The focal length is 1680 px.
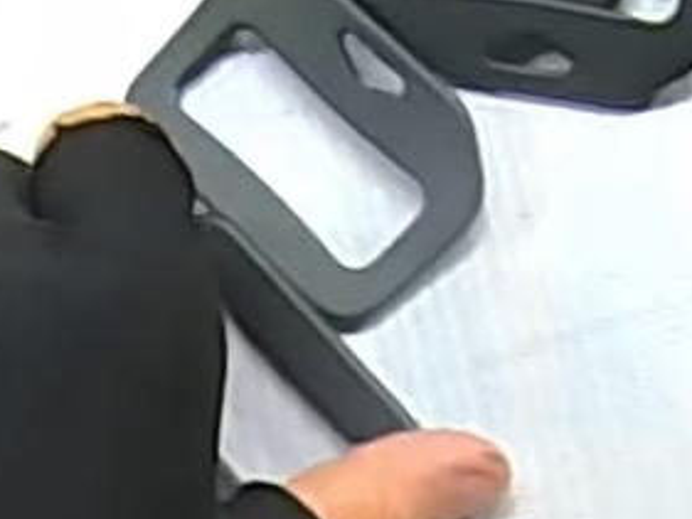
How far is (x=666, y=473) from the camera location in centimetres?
26.6

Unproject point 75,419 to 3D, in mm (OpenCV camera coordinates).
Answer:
(-31, 18, 197)

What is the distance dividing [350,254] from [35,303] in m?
0.084

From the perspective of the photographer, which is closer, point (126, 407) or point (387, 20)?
point (126, 407)

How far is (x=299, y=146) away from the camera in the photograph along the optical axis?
0.287 metres

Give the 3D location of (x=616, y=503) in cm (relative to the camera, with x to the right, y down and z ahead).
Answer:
(4.3, 3.9, 26.5)

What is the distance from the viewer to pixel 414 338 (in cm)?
27.6

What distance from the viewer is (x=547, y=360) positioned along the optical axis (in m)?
0.273

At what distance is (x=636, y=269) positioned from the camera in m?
0.275

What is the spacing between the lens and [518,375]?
0.273m

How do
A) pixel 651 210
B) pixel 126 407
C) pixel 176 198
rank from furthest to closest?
1. pixel 651 210
2. pixel 176 198
3. pixel 126 407

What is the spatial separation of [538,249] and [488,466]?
4.1cm

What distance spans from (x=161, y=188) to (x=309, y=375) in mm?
55

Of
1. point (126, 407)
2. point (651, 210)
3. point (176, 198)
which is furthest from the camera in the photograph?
point (651, 210)

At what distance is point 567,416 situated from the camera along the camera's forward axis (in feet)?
0.886

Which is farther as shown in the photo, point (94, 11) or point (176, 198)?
point (94, 11)

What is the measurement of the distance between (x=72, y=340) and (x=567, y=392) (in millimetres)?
99

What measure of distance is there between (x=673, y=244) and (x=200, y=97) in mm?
84

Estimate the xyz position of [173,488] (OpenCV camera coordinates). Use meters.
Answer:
(-0.021, 0.028, 0.213)

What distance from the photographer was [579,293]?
10.84 inches

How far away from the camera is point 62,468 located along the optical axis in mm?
196
